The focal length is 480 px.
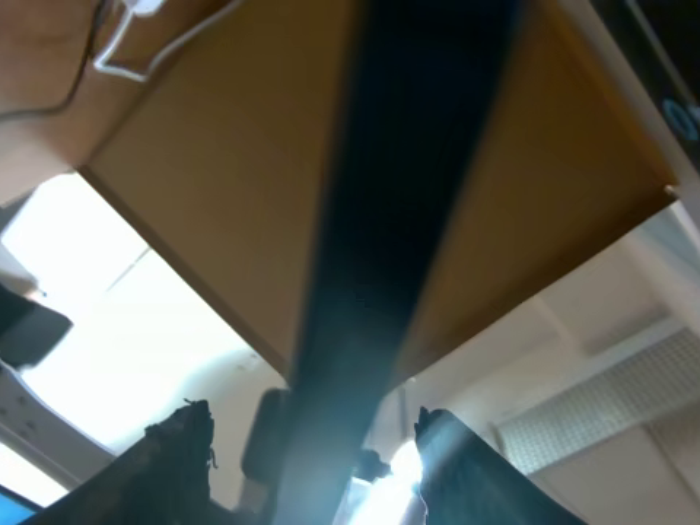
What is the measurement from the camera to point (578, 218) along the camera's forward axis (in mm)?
937

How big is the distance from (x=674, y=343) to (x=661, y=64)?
216.9cm

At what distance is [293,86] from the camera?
846 millimetres

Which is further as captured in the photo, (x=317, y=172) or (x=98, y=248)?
(x=98, y=248)

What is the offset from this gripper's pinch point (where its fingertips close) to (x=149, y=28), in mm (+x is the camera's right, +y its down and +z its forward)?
(-246, -328, 483)

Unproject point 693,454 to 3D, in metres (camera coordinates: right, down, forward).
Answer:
(1.660, 0.929, 2.361)

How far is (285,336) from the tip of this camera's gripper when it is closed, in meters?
0.972

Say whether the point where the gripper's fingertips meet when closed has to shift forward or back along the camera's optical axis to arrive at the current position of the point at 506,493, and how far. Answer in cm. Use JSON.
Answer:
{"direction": "back", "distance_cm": 3.3}

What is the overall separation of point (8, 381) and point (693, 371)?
2.861m

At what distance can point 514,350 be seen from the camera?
2.774 metres

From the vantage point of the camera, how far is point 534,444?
2.621 m

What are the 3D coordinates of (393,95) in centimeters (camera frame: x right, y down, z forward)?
(0.7, -2.6, 7.5)

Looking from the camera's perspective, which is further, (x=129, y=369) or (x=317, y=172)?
(x=129, y=369)

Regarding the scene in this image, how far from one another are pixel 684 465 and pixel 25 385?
2849 mm

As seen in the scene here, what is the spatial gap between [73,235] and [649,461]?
3203 mm

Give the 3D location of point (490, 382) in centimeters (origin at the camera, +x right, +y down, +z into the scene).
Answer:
(83.4, 71.6, 286.1)

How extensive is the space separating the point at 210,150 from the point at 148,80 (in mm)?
176

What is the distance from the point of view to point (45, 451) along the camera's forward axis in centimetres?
46.0

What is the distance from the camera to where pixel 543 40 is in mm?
819

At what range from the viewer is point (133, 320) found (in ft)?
8.811

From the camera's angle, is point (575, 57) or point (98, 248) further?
point (98, 248)

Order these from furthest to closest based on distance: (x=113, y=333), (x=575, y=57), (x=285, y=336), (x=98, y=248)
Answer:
(x=113, y=333), (x=98, y=248), (x=285, y=336), (x=575, y=57)

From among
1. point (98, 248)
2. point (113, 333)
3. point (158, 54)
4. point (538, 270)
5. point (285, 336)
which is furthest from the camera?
point (113, 333)

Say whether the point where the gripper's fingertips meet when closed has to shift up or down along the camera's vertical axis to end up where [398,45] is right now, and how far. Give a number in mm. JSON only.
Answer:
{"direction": "up", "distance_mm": 67}

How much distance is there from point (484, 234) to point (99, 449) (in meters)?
0.751

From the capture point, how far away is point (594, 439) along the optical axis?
2.529 metres

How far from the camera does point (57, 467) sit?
0.459 meters
